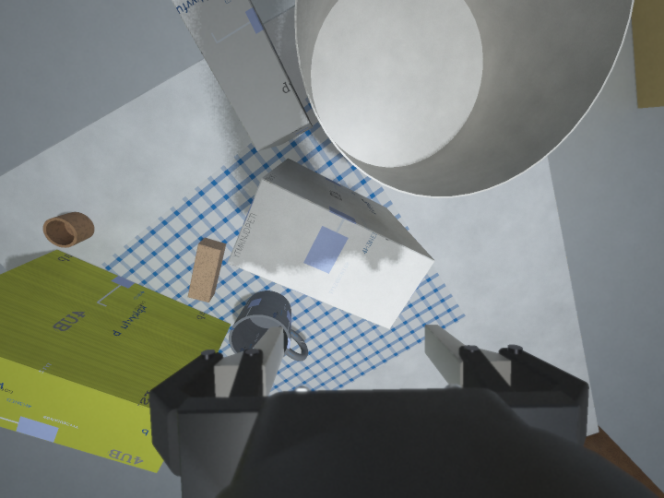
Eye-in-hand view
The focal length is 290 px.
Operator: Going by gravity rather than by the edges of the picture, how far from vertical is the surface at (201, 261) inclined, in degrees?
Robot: 90°
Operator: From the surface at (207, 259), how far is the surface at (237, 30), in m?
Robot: 0.262 m
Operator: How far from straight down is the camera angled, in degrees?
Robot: 21°
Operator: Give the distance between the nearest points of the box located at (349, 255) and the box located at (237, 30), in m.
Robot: 0.017 m
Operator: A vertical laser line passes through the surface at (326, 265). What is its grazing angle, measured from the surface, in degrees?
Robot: 90°
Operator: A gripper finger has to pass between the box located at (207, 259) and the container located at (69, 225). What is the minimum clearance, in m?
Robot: 0.136 m
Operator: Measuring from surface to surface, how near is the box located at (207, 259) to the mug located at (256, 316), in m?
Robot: 0.044 m
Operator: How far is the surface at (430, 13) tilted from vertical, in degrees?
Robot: 90°
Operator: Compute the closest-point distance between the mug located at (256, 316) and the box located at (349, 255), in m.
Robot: 0.104 m
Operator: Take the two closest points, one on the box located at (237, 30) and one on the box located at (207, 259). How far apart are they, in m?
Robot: 0.149 m
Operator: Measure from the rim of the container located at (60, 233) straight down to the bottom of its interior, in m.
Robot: 0.027 m
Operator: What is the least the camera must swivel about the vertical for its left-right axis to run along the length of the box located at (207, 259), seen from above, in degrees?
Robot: 71°
